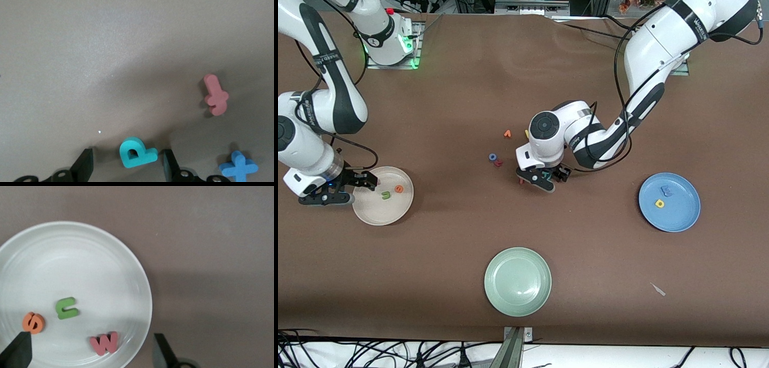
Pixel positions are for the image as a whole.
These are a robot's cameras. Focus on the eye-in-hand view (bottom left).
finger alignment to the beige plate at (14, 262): left: 9.6 centimeters, then up: 5.0 centimeters
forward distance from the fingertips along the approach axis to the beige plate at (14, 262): 8.6 centimeters
